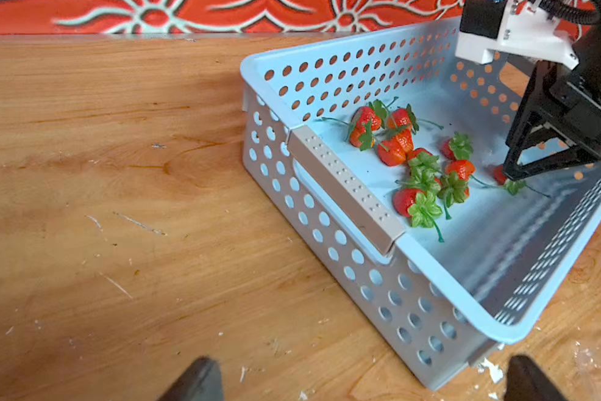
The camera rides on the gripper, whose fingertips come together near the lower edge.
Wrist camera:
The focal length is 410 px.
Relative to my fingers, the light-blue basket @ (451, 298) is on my right.
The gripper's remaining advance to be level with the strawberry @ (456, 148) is 11 inches.
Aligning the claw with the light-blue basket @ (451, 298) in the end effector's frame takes 2 inches to the right and 2 inches down.
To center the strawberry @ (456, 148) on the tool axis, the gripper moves 3 inches to the right and 3 inches down.
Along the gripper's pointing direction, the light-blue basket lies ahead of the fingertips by 3 inches.
